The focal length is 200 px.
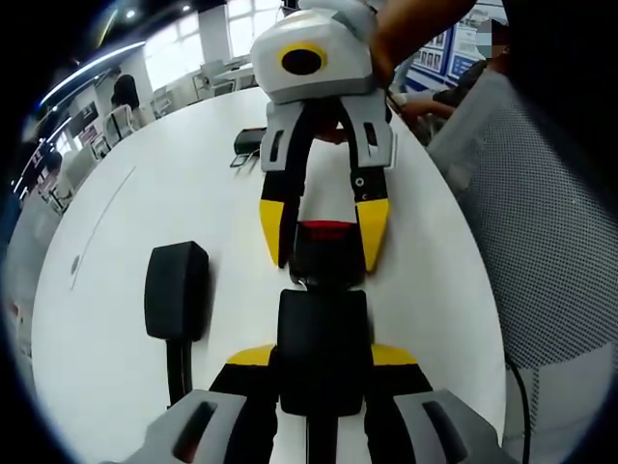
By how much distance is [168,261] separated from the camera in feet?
0.400

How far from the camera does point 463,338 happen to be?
11.4 cm

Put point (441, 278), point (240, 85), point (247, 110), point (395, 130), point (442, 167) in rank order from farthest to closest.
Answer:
point (240, 85)
point (247, 110)
point (395, 130)
point (442, 167)
point (441, 278)

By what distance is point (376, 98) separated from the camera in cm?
11.3

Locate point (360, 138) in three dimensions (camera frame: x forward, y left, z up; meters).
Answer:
(0.121, -0.028, 0.073)

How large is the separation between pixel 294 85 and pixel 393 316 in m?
0.174

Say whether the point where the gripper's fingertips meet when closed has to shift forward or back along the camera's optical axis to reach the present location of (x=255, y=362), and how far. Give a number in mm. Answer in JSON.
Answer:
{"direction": "back", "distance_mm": 34}

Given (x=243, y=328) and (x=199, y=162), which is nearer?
(x=243, y=328)

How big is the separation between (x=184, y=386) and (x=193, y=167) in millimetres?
269

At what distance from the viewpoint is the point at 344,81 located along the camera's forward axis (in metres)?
0.100

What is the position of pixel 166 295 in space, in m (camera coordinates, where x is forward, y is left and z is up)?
(0.111, 0.106, -0.033)

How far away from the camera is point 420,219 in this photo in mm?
174

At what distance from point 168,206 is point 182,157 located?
12.8cm

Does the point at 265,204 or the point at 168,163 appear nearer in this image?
the point at 265,204

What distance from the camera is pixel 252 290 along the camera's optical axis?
0.142 meters

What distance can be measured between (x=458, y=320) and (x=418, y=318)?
3.6 cm

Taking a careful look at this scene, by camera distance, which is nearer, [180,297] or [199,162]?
[180,297]

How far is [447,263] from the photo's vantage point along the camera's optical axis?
149mm

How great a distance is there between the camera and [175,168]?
0.801ft

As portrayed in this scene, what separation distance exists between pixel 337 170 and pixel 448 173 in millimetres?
155

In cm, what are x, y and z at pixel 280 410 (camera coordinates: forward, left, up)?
(9.7, 2.4, -10.3)

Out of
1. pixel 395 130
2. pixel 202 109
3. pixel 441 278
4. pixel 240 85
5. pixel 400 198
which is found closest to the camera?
pixel 441 278

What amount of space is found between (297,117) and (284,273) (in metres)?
0.119

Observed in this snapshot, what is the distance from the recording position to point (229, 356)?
116mm

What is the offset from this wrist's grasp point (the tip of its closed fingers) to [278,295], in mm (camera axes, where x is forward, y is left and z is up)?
(25, 32, 24)

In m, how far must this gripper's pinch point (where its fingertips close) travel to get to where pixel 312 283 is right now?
0.038

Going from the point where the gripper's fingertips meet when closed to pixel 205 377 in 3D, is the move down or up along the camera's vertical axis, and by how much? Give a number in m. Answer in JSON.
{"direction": "down", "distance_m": 0.033}
